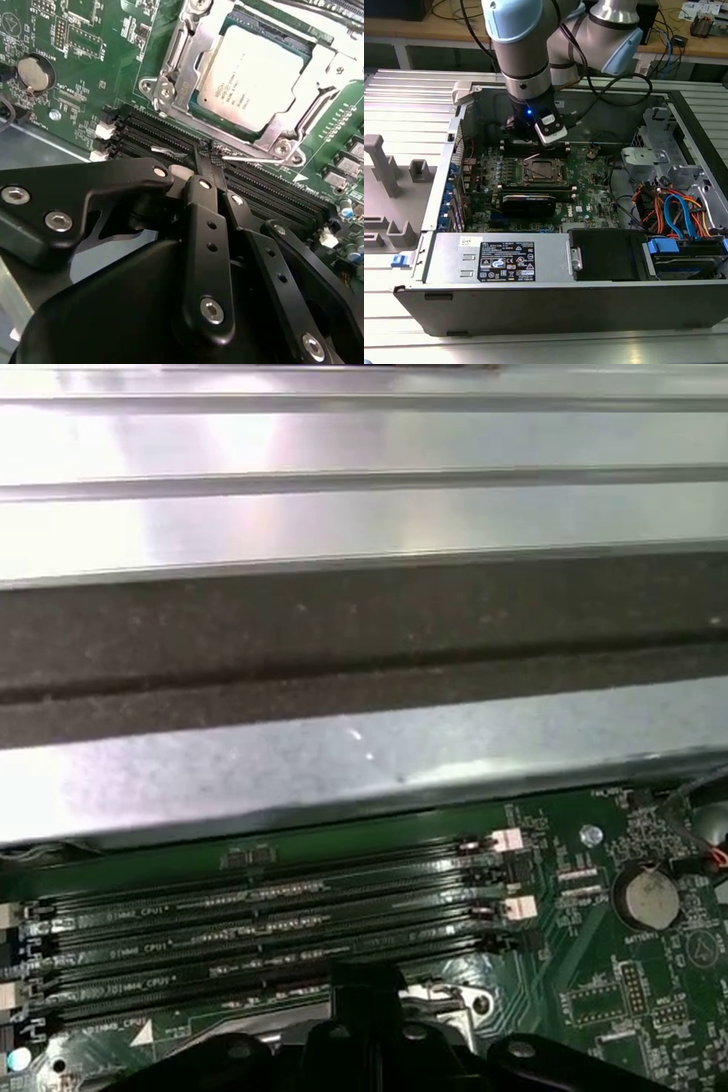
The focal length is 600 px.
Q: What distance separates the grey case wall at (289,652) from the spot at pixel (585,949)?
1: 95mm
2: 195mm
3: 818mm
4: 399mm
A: 2: 195mm
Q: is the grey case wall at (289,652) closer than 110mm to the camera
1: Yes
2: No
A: 1: Yes
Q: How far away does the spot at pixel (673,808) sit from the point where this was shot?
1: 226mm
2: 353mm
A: 1: 226mm
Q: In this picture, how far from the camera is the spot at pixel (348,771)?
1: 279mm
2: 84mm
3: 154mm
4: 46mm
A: 4: 46mm
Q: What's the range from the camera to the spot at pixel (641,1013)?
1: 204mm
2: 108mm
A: 1: 204mm
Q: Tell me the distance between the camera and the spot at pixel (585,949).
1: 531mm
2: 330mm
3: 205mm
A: 3: 205mm
